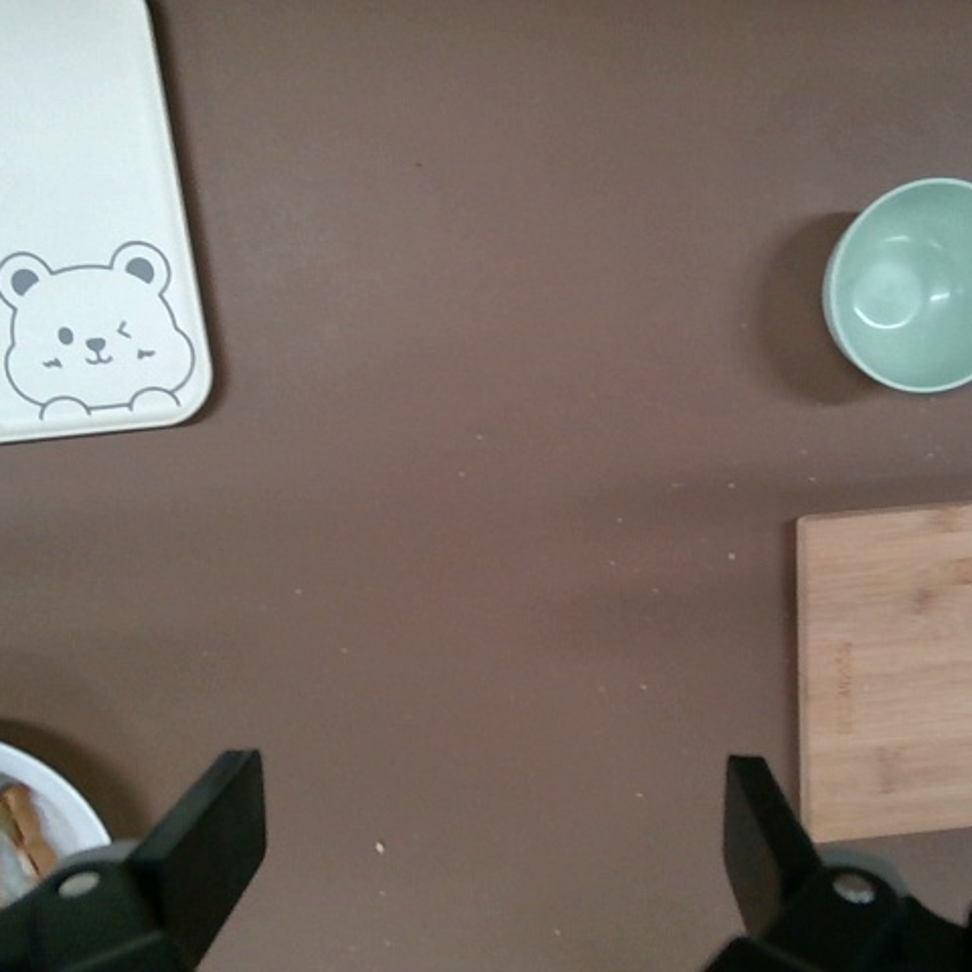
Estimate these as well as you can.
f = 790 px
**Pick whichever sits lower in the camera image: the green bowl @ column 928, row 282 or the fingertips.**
the fingertips

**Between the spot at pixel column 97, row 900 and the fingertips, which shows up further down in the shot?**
the spot at pixel column 97, row 900

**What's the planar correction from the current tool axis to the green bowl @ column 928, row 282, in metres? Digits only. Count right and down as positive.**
[0.248, -0.150]

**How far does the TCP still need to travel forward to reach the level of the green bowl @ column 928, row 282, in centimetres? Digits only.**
33.9

